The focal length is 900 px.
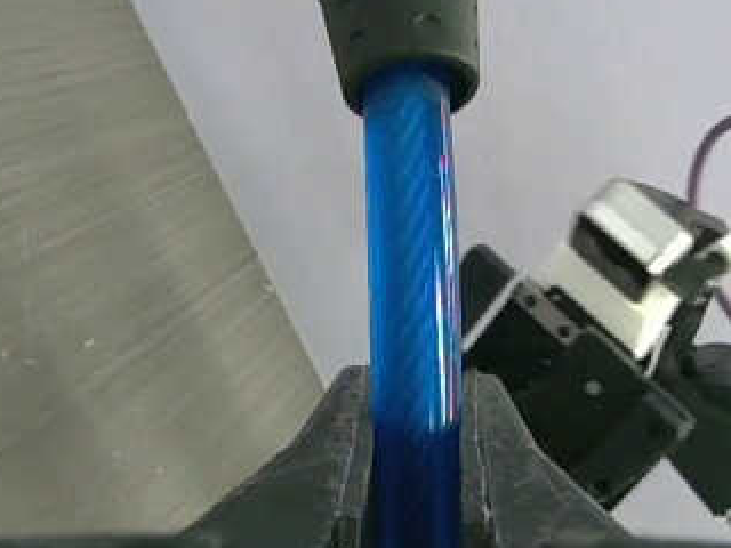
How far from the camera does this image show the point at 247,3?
0.784 m

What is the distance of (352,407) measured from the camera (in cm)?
12.1

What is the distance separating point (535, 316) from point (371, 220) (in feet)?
0.904

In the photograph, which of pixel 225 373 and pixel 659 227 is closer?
pixel 659 227

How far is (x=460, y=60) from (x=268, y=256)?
701 mm

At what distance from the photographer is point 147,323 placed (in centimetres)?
64.0

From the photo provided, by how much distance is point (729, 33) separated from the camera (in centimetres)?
66.9

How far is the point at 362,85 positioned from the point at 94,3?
65.0 cm

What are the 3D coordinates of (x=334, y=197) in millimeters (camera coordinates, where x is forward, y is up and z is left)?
(819, 69, 27)

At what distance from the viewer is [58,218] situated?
23.65 inches

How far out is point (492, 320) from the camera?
395 mm

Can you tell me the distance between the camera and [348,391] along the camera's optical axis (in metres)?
0.129

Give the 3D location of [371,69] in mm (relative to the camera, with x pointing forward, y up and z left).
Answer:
(125, 28, -1)

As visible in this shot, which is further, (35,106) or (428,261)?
(35,106)

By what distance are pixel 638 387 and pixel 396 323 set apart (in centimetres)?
27.3

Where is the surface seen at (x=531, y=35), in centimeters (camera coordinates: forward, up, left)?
(71.7, 19.2, -13.4)

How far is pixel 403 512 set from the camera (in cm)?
10.8

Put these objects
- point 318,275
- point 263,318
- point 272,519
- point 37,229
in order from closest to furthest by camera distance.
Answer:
point 272,519
point 37,229
point 263,318
point 318,275

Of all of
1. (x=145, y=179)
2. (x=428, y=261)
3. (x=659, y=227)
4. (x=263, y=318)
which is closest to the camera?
(x=428, y=261)

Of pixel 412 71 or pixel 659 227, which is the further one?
pixel 659 227

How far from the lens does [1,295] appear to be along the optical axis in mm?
538

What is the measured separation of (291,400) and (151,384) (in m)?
0.165

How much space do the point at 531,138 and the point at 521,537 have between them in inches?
27.18
